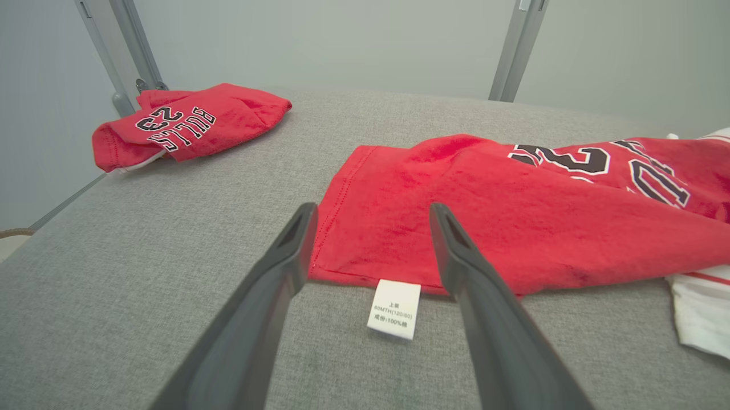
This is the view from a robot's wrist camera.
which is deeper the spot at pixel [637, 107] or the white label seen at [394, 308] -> spot at pixel [637, 107]
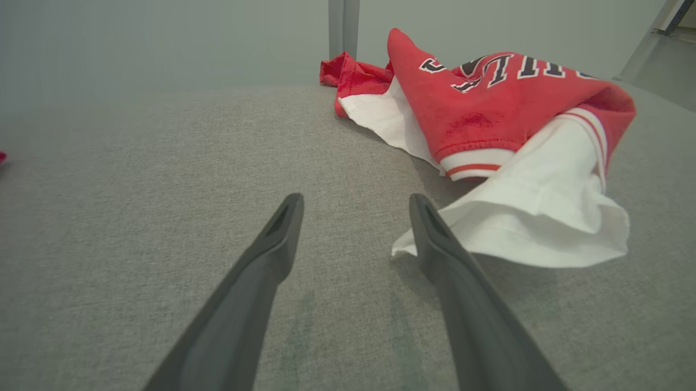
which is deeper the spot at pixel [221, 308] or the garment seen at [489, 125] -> garment seen at [489, 125]
